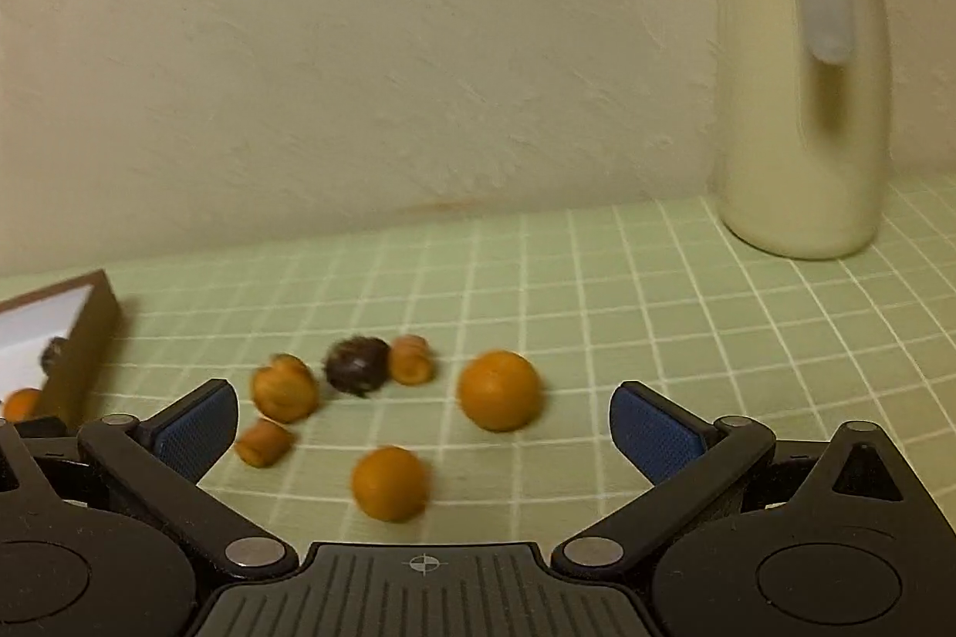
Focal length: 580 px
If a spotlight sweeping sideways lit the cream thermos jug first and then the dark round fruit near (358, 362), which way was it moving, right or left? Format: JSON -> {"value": "left"}
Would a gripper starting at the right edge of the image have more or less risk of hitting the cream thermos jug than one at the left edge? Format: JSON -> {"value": "more"}
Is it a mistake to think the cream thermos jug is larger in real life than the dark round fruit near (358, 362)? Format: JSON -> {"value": "no"}
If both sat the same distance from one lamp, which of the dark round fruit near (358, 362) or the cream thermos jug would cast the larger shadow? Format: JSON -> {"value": "the cream thermos jug"}
